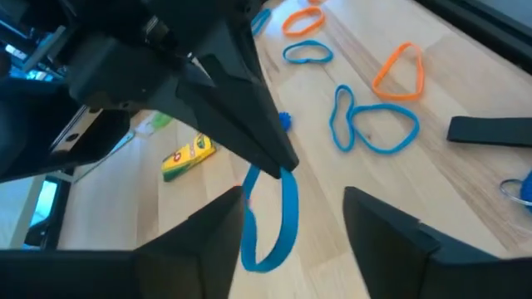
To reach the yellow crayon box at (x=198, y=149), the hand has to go left.
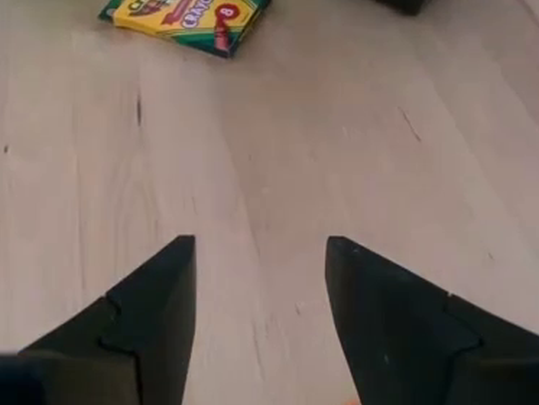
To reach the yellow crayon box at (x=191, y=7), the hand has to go left.
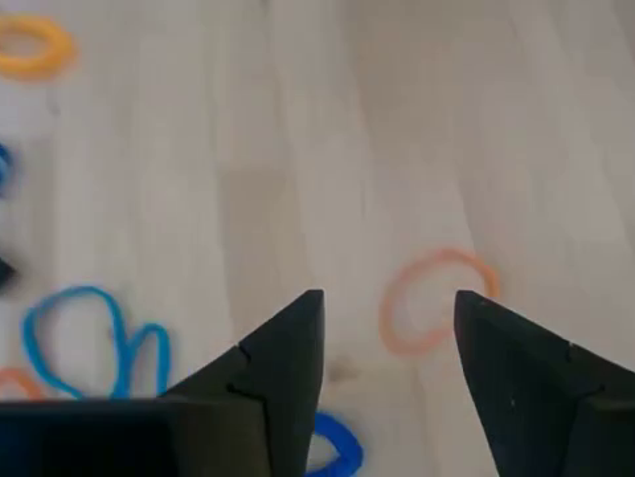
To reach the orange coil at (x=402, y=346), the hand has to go right.
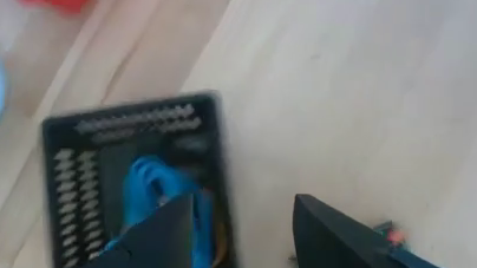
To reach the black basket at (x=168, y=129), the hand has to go left.
